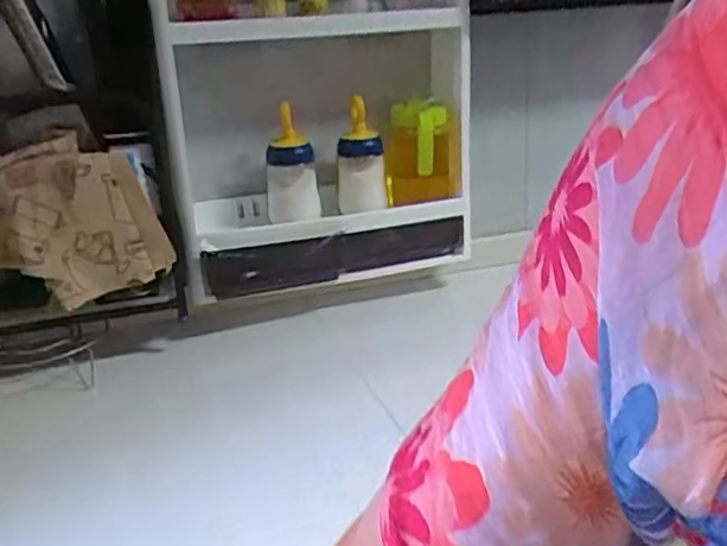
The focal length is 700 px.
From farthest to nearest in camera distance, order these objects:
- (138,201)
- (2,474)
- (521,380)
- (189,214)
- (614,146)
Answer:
(189,214) → (138,201) → (2,474) → (521,380) → (614,146)

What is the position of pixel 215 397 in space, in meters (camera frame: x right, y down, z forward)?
(-0.207, 0.173, 0.981)

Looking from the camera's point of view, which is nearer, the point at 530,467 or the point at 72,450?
the point at 530,467

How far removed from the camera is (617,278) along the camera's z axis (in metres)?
0.201

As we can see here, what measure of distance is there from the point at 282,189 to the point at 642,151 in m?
0.836

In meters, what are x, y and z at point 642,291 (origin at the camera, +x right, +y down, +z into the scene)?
(0.078, 0.005, 0.197)

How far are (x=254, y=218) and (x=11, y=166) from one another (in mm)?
422

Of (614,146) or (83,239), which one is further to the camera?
(83,239)

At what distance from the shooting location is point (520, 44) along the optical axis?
1100 mm

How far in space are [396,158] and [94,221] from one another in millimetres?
439

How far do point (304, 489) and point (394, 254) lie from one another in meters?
0.374

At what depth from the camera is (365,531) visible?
291 mm

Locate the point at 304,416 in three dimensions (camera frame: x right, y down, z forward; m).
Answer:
(-0.088, 0.212, 1.039)

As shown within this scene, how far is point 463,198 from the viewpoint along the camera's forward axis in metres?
1.039

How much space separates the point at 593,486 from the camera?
22.5 centimetres

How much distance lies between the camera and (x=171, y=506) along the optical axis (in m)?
0.940

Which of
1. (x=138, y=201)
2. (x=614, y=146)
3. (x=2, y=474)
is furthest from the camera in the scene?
(x=138, y=201)

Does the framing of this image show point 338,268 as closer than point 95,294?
No

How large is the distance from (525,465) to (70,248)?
72.5 centimetres

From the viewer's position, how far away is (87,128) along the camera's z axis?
909 mm

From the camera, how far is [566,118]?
127.5 cm

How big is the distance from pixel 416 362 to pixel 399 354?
0.039 m

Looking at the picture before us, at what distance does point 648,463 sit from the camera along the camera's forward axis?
0.191 m
